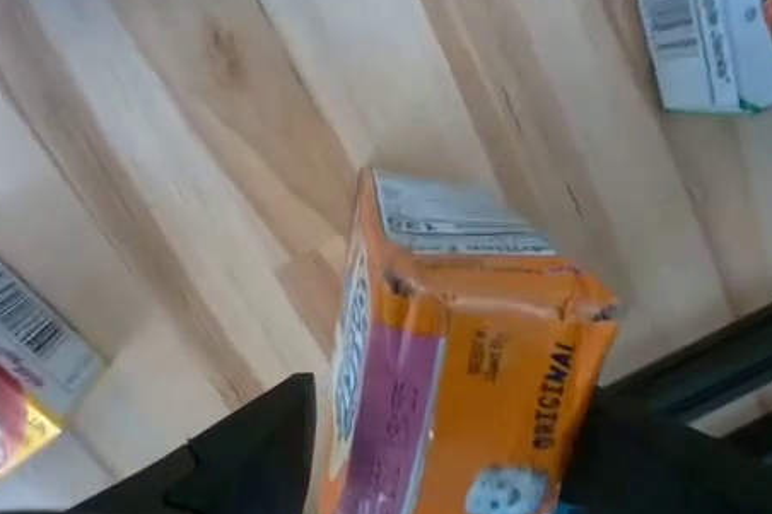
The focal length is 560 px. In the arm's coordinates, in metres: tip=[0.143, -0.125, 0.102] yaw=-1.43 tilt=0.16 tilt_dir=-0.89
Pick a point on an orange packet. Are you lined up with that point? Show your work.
Orange packet: at (477, 330)
Spot straight below the gripper: (440, 399)
Offset right in the picture ≈ 0.001 m
Offset up in the picture ≈ 0.021 m
Picture right, in the arm's axes = (cos(yaw), sin(yaw)) = (cos(-1.43), sin(-1.43)) = (0.140, -0.990)
Picture up, in the arm's axes = (-sin(yaw), cos(yaw)) = (0.990, 0.140)
Move = offset right · picture right + offset up · picture up = 0.001 · (0.140, -0.990) + 0.021 · (0.990, 0.140) = (0.021, 0.002) m
Goal = tip + move = (0.143, -0.125) + (0.021, 0.002) = (0.164, -0.123) m
Distance to move = √(0.021² + 0.002²) = 0.021 m
Lined up (within 0.02 m)? 0.021 ≥ 0.02, so no
